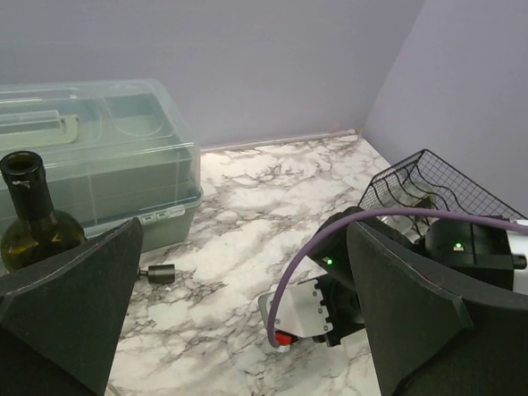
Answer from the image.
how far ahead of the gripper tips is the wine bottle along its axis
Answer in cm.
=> 9.1 centimeters.
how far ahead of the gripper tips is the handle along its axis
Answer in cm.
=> 22.7 centimeters.
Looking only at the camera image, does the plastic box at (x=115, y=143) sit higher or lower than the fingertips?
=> Higher.
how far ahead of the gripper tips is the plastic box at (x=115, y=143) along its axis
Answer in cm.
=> 23.9 centimeters.
